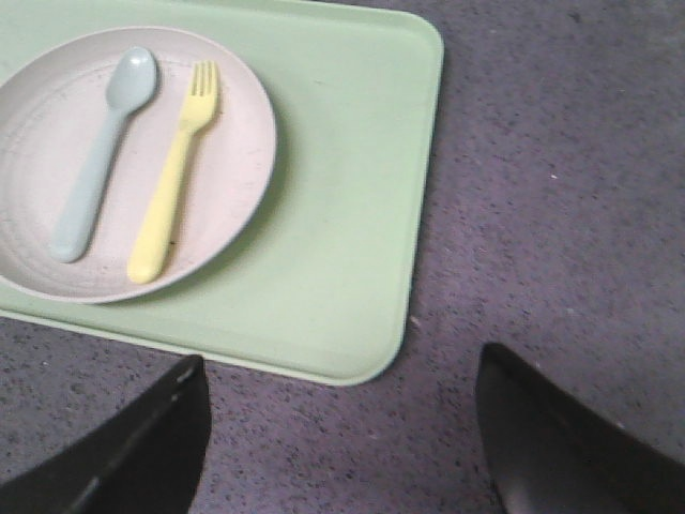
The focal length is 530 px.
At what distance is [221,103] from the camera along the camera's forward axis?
364mm

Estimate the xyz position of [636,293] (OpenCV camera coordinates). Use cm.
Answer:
(16.9, 2.8, 30.2)

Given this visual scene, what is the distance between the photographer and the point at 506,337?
11.60 inches

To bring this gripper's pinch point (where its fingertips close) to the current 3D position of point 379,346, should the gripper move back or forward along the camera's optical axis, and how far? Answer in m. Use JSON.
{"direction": "forward", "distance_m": 0.172}

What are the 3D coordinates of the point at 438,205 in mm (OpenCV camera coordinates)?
(62, -25, 331)

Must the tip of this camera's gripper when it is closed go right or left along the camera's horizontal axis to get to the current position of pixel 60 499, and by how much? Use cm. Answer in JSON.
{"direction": "left", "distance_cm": 3.7}

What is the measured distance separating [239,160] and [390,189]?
0.334 ft

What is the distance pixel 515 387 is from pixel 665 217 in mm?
284

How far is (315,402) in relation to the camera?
285 mm

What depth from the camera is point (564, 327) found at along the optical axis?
0.29 meters

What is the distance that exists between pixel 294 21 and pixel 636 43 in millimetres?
246

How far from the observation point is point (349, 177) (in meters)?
0.34

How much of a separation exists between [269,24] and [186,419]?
361 millimetres

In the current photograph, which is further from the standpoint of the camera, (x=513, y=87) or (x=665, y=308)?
(x=513, y=87)

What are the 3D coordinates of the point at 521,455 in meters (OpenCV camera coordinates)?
(0.031, 0.036, 0.092)

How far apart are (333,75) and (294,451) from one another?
0.25 meters

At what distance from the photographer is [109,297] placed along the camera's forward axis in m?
0.28

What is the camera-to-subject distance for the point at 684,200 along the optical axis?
324 mm

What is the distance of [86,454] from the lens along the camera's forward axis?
7.6 cm

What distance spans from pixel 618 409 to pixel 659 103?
0.21 metres

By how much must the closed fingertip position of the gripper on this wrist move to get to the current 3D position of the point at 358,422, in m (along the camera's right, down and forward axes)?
(0.007, 0.062, 0.163)

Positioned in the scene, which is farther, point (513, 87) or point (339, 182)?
point (513, 87)

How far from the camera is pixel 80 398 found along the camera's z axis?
0.29 meters

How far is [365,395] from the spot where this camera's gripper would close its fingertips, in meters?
0.18

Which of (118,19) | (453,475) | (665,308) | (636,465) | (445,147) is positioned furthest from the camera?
(118,19)

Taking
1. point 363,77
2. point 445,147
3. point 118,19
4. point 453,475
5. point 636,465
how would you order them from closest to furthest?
1. point 636,465
2. point 453,475
3. point 445,147
4. point 363,77
5. point 118,19
